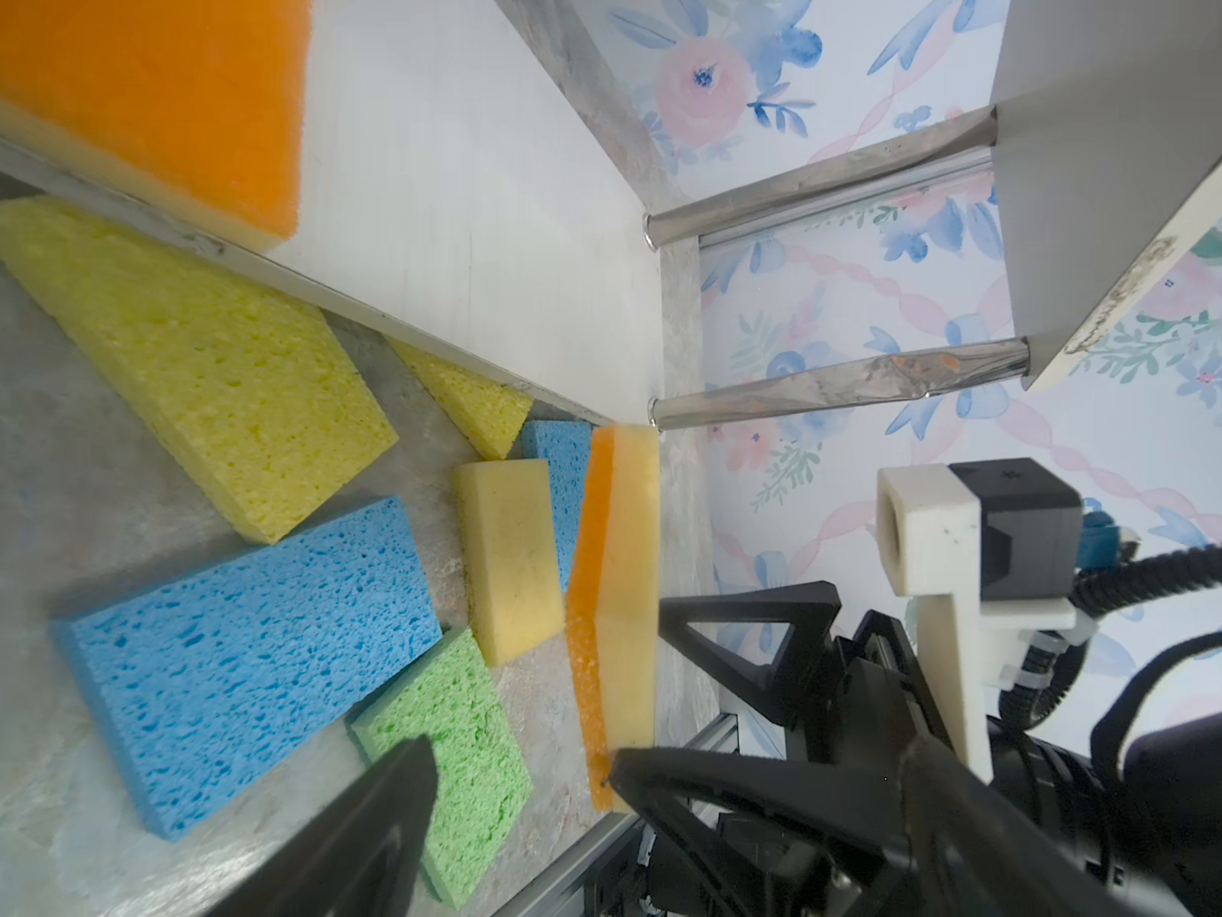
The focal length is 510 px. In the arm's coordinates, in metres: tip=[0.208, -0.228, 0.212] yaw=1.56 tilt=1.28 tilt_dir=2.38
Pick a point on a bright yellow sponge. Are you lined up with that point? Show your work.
Bright yellow sponge: pixel (223, 358)
Going straight down, the gripper lands at: (147, 711)
Error right in the image ≈ -0.006 m (measured parallel to the ground, though from here the point appears right of the landing spot)
Error up in the image ≈ 0.115 m
Image right, in the arm's axes = (cos(yaw), sin(yaw)) = (cos(1.56), sin(1.56)) = (0.011, 1.000)
Image up, in the arm's axes = (-sin(yaw), cos(yaw)) = (-1.000, 0.011)
Move = error right * image right + error up * image up = -0.006 * (0.011, 1.000) + 0.115 * (-1.000, 0.011) = (-0.115, -0.005) m
Target = tip + move = (0.208, -0.228) + (-0.115, -0.005) = (0.093, -0.233) m
Length of the move = sqrt((-0.115)^2 + (-0.005)^2) = 0.115 m
Lined up (within 0.02 m)? 0.115 >= 0.02, so no
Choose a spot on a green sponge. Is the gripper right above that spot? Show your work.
Green sponge: pixel (442, 701)
Going straight down, the gripper lands at: (147, 711)
Error right in the image ≈ 0.121 m
Error up in the image ≈ -0.008 m
Image right, in the arm's axes = (cos(yaw), sin(yaw)) = (cos(1.56), sin(1.56)) = (0.011, 1.000)
Image up, in the arm's axes = (-sin(yaw), cos(yaw)) = (-1.000, 0.011)
Move = error right * image right + error up * image up = 0.121 * (0.011, 1.000) + (-0.008) * (-1.000, 0.011) = (0.009, 0.121) m
Target = tip + move = (0.208, -0.228) + (0.009, 0.121) = (0.217, -0.107) m
Length of the move = sqrt(0.009^2 + 0.121^2) = 0.121 m
Lined up (within 0.02 m)? 0.121 >= 0.02, so no
